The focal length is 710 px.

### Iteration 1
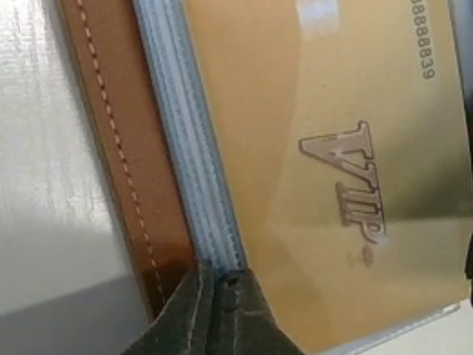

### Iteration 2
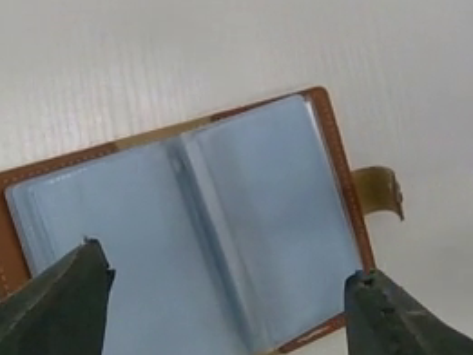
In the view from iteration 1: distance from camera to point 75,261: 13.7 cm
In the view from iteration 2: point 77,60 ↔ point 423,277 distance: 19.4 cm

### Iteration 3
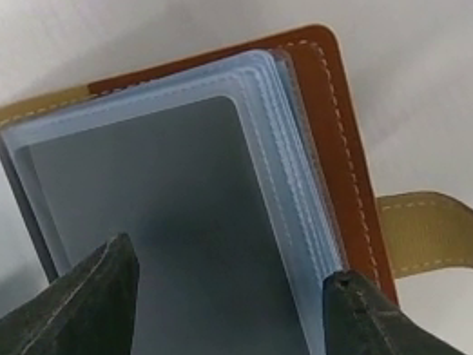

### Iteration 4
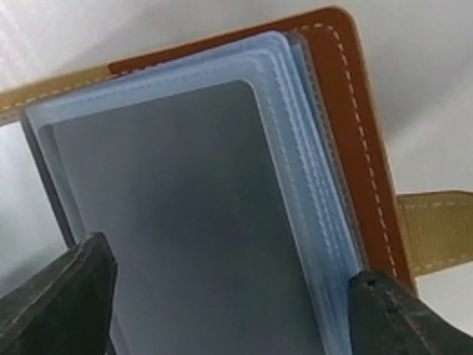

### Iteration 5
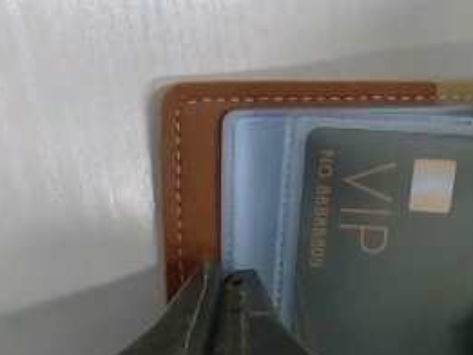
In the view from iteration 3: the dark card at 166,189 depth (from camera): 15.4 cm
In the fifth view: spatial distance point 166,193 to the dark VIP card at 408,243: 5.1 cm
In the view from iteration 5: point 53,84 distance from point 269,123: 4.2 cm
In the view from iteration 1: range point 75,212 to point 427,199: 7.5 cm
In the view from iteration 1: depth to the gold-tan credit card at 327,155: 14.7 cm
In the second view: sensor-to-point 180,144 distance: 27.6 cm
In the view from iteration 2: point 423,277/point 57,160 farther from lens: point 423,277
